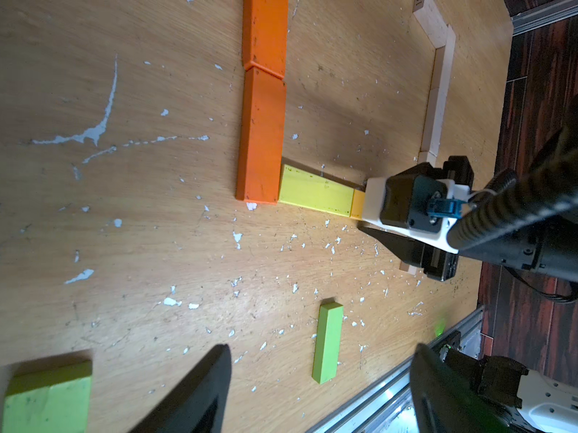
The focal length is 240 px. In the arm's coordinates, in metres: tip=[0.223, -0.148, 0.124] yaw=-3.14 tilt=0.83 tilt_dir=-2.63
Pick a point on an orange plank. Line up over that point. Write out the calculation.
Orange plank: pixel (264, 89)
Where the gripper would land: (206, 280)
Error right in the image ~ 0.041 m
Error up in the image ~ 0.131 m
Image right, in the arm's axes = (cos(yaw), sin(yaw)) = (cos(-3.14), sin(-3.14)) = (-1.000, -0.002)
Image up, in the arm's axes = (-sin(yaw), cos(yaw)) = (0.002, -1.000)
Move = error right * image right + error up * image up = 0.041 * (-1.000, -0.002) + 0.131 * (0.002, -1.000) = (-0.041, -0.131) m
Goal = tip + move = (0.223, -0.148) + (-0.041, -0.131) = (0.182, -0.279) m
Length of the move = sqrt((-0.041)**2 + (-0.131)**2) = 0.137 m
Lined up before moving (within 0.02 m)? 0.137 >= 0.02, so no
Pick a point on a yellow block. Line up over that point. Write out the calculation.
Yellow block: pixel (310, 191)
Where the gripper would land: (206, 280)
Error right in the image ~ 0.089 m
Error up in the image ~ 0.060 m
Image right, in the arm's axes = (cos(yaw), sin(yaw)) = (cos(-3.14), sin(-3.14)) = (-1.000, -0.002)
Image up, in the arm's axes = (-sin(yaw), cos(yaw)) = (0.002, -1.000)
Move = error right * image right + error up * image up = 0.089 * (-1.000, -0.002) + 0.060 * (0.002, -1.000) = (-0.089, -0.060) m
Goal = tip + move = (0.223, -0.148) + (-0.089, -0.060) = (0.134, -0.208) m
Length of the move = sqrt((-0.089)**2 + (-0.060)**2) = 0.107 m
Lined up before moving (within 0.02 m)? 0.107 >= 0.02, so no
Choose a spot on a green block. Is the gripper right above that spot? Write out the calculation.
Green block: pixel (330, 310)
Where the gripper would land: (206, 280)
Error right in the image ~ 0.119 m
Error up in the image ~ -0.056 m
Image right, in the arm's axes = (cos(yaw), sin(yaw)) = (cos(-3.14), sin(-3.14)) = (-1.000, -0.002)
Image up, in the arm's axes = (-sin(yaw), cos(yaw)) = (0.002, -1.000)
Move = error right * image right + error up * image up = 0.119 * (-1.000, -0.002) + (-0.056) * (0.002, -1.000) = (-0.119, 0.056) m
Goal = tip + move = (0.223, -0.148) + (-0.119, 0.056) = (0.104, -0.092) m
Length of the move = sqrt((-0.119)**2 + 0.056**2) = 0.132 m
Lined up (within 0.02 m)? 0.132 >= 0.02, so no
